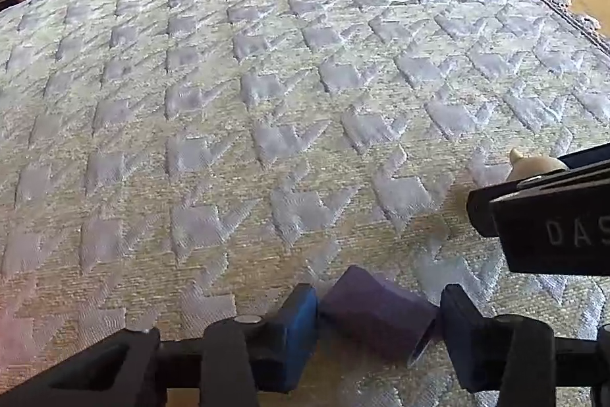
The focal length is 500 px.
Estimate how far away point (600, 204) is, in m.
0.090
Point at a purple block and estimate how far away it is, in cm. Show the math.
Position in the image: (392, 320)
Edges: (361, 343), (395, 284)
Span in pixels = √((395 − 361)² + (343 − 284)²) = 68 px
True span ≈ 2.2 cm
Distance from the camera = focal length × true span ÷ span in pixels = 500 × 2.2 ÷ 68 = 16.2 cm
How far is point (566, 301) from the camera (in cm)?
17.0
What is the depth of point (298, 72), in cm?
26.6
